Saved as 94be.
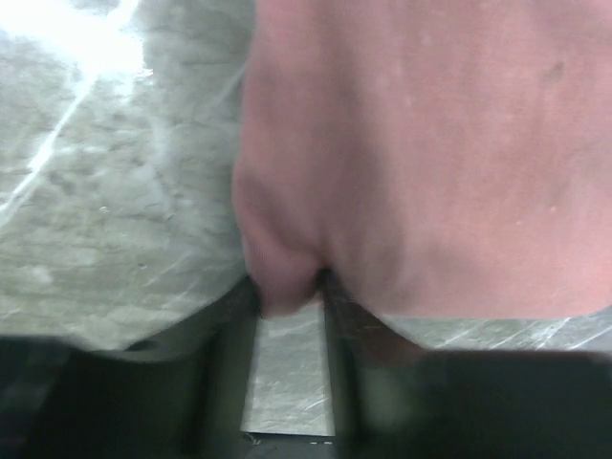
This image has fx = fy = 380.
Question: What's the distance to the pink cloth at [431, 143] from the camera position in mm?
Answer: 112

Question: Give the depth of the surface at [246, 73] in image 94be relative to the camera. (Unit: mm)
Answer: 102

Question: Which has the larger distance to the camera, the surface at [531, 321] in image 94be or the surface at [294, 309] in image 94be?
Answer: surface at [531, 321] in image 94be

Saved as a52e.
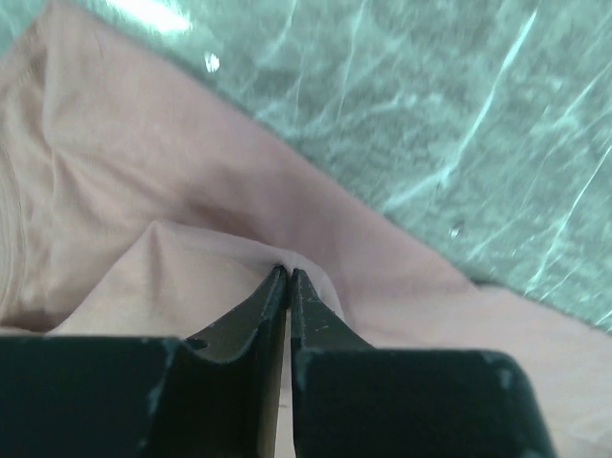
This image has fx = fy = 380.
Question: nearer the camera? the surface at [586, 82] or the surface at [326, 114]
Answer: surface at [326, 114]

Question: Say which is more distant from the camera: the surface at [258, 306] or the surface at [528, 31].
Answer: surface at [528, 31]

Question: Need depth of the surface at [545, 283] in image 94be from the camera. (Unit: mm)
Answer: 154

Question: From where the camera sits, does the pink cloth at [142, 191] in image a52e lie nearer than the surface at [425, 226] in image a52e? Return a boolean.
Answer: true

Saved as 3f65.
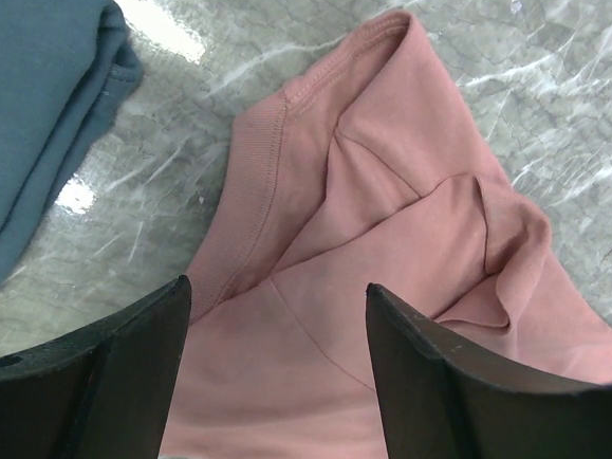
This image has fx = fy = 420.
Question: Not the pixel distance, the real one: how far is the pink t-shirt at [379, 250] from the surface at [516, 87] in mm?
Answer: 113

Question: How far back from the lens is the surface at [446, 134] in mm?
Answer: 212

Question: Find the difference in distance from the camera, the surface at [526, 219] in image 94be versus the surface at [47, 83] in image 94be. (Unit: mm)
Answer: 37

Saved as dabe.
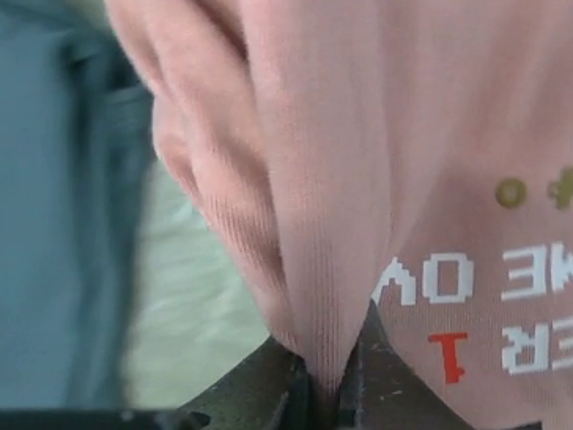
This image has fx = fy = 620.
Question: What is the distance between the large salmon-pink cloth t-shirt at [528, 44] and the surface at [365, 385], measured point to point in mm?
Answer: 114

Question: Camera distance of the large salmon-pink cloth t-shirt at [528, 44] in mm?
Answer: 160

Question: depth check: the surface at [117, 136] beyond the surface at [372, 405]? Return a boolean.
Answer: true

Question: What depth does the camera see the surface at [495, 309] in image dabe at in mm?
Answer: 164

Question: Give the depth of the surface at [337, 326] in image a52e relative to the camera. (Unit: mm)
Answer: 88

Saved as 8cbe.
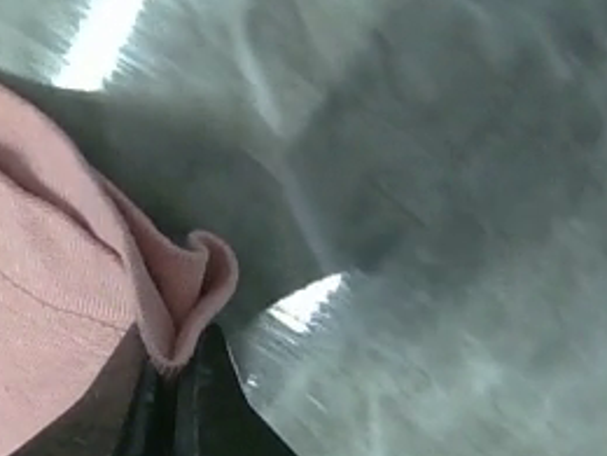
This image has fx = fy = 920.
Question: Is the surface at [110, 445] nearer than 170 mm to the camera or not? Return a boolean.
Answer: true

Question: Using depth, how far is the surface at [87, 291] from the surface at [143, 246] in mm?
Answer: 18

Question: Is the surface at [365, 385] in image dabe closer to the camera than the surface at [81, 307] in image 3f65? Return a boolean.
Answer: true

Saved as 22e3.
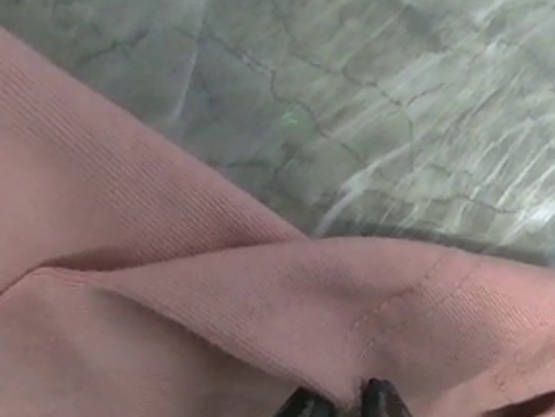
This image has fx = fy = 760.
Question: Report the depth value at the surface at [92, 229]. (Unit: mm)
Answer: 120

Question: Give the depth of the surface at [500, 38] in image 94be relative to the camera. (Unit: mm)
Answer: 96

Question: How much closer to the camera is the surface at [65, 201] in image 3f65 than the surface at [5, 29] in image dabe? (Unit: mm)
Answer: 27

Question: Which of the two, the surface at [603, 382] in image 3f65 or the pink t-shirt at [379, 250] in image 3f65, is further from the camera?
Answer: surface at [603, 382] in image 3f65

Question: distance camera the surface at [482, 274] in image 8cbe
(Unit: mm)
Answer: 137

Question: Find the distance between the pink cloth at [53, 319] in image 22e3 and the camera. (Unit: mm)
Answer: 121

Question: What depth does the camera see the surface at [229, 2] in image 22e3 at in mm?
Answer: 118

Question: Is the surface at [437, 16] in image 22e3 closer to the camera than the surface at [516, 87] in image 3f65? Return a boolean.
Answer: true

